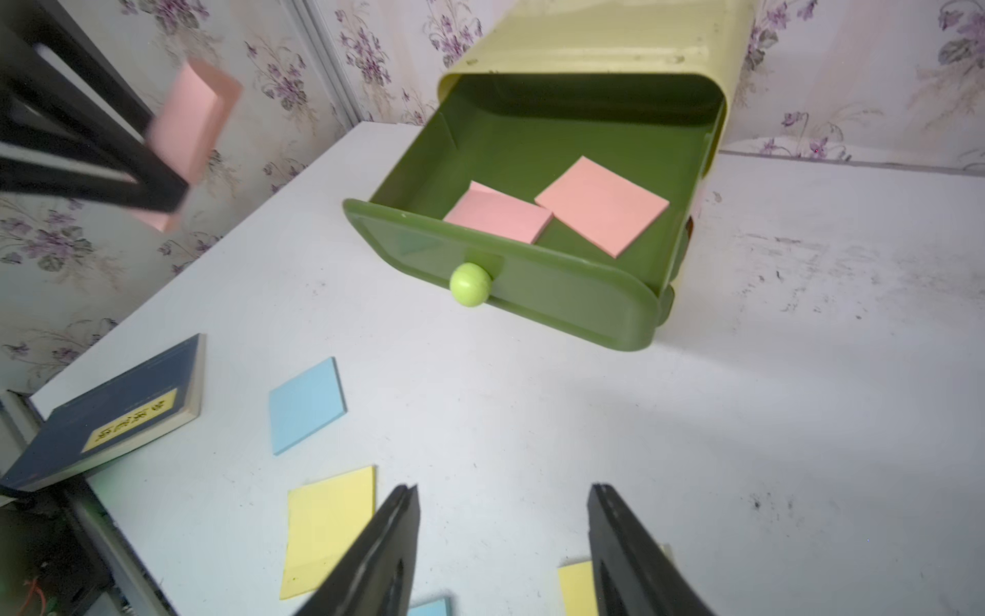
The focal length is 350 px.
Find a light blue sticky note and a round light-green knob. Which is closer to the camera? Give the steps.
Light blue sticky note: pixel (306, 401), depth ≈ 38.0 cm
Round light-green knob: pixel (470, 283), depth ≈ 19.0 cm
Depths: 19.0 < 38.0
Closer to the camera: round light-green knob
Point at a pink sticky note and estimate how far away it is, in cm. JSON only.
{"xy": [593, 199], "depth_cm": 24.5}
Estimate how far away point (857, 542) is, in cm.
23.1
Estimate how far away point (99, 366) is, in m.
0.48
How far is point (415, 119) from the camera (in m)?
0.76
